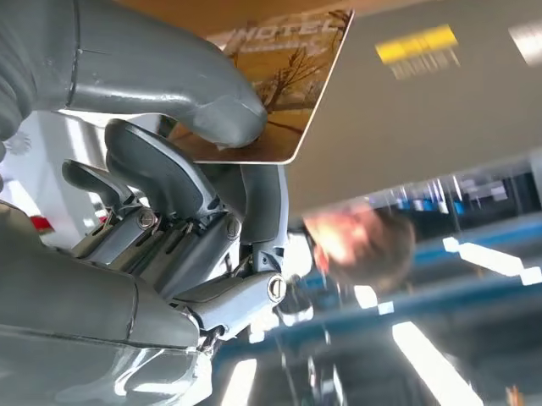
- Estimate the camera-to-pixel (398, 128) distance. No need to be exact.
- 346 mm.
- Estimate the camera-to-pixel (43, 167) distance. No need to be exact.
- 1332 mm.
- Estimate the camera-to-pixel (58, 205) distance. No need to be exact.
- 1332 mm.
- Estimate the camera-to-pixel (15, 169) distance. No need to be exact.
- 1350 mm.
